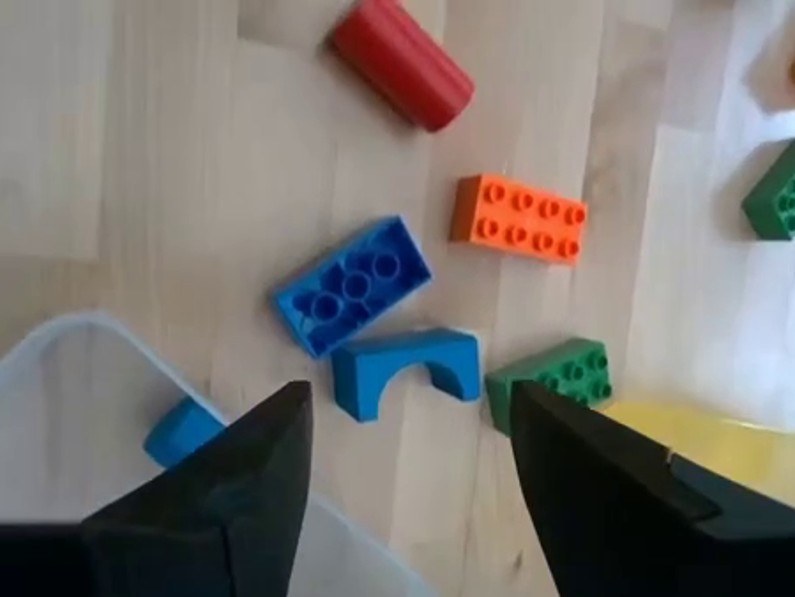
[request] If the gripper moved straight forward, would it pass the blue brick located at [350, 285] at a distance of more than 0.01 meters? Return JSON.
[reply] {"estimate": true}
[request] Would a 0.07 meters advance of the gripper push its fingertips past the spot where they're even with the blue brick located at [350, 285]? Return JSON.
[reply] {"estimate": false}
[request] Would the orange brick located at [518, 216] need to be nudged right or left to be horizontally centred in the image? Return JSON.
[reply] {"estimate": "left"}
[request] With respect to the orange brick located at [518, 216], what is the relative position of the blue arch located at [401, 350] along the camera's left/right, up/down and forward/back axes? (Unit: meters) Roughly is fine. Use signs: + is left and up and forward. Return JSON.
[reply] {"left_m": 0.06, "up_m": -0.06, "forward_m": -0.02}
